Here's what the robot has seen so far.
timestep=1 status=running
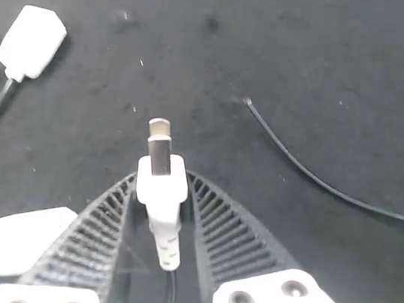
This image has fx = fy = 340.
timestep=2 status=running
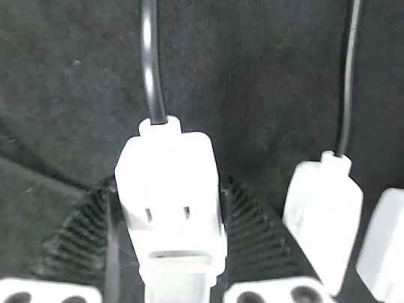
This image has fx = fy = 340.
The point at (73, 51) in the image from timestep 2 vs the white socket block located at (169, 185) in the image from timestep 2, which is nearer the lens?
the white socket block located at (169, 185) in the image from timestep 2
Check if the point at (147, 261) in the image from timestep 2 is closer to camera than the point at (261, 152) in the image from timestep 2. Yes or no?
yes
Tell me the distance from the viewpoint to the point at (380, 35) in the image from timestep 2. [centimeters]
around 13.5 centimetres
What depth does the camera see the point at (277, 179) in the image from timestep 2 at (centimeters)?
around 15.7 centimetres
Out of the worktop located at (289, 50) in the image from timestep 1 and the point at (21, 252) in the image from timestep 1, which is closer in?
the point at (21, 252) in the image from timestep 1
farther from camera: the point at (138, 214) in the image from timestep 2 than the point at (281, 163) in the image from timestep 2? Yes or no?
no
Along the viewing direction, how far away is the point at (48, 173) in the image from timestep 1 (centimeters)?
around 22.0 centimetres
